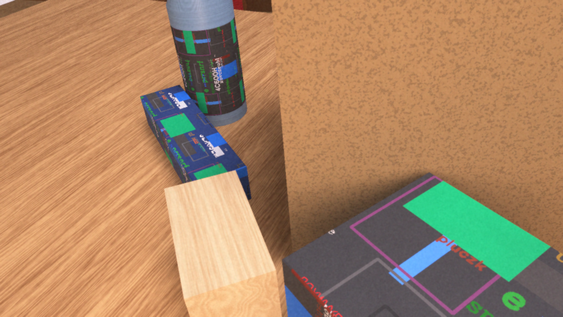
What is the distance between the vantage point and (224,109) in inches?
19.54

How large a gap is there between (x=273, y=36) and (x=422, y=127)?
49.8 centimetres

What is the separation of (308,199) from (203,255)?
81 millimetres

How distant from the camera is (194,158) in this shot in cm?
39.4

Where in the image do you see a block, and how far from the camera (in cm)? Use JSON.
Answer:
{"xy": [221, 250], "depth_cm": 25.5}

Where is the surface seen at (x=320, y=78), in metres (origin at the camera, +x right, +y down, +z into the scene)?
(0.021, -0.044, 0.240)

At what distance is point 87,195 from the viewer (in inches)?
16.75

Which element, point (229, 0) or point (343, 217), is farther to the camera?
point (229, 0)

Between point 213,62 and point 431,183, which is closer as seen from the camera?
point 431,183

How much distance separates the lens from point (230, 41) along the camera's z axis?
462mm

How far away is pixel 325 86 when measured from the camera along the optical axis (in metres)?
0.24

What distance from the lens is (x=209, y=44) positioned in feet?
1.47

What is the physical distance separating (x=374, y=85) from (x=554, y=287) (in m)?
0.13

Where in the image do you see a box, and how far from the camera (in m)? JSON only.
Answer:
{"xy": [190, 138], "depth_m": 0.421}

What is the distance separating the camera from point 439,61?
232 mm

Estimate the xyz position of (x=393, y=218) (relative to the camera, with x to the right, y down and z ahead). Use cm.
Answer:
(6.2, 3.3, 24.4)

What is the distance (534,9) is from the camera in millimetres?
215

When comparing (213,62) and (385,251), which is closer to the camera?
(385,251)

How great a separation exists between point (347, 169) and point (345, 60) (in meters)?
0.07
